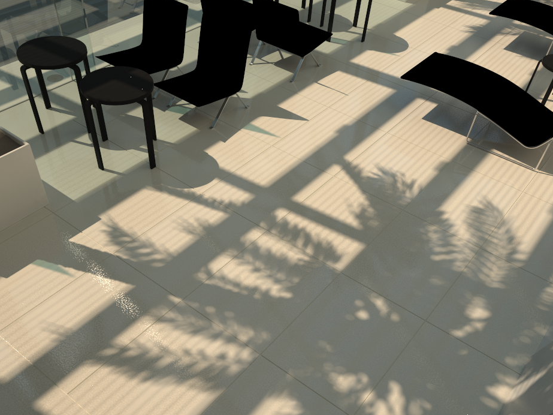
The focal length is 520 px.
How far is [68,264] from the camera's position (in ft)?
14.4

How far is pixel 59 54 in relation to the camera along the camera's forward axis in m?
5.57

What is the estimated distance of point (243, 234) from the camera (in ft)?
15.9

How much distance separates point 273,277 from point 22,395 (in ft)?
6.97

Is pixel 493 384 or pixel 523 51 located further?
pixel 523 51

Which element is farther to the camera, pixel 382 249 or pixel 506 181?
pixel 506 181

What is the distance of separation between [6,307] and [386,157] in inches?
161

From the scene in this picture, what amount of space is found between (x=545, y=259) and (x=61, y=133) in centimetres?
510

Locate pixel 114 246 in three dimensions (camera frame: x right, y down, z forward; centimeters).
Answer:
(-143, 34, 460)

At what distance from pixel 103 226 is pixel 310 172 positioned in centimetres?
218

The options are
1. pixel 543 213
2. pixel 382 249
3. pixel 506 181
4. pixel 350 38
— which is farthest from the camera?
pixel 350 38

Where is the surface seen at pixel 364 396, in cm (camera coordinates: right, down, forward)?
(64, 134, 360)

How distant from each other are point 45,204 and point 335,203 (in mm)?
2771

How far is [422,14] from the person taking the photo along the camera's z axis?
9.19 m

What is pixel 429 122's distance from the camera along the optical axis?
6599mm

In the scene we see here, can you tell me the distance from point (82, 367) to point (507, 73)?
687 cm

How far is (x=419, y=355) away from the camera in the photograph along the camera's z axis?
3912 millimetres

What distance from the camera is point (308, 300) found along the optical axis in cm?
427

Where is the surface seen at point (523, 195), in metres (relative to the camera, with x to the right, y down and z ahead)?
(2.58, -0.11, 5.59)

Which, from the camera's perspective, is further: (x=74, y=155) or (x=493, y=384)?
(x=74, y=155)

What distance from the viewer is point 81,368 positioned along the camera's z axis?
3611mm

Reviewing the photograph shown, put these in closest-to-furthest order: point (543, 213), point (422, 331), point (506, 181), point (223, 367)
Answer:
point (223, 367) → point (422, 331) → point (543, 213) → point (506, 181)

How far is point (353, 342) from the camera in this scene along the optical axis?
13.0 ft
